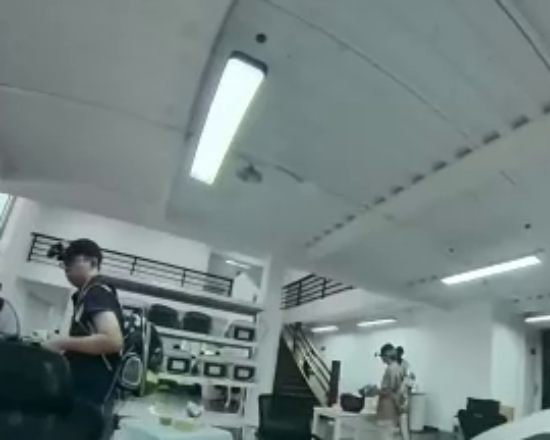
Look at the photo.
(1) Give me the depth of pixel (483, 196).
Solution: 8.1 feet
(2) Give me the depth of pixel (66, 166).
Solution: 9.9 feet
(3) Give me the depth of pixel (60, 229).
Solution: 22.4 feet
(4) Give me the depth of pixel (418, 290).
Solution: 14.7 feet
(5) Give me the depth of pixel (312, 434).
Solution: 6.9 feet
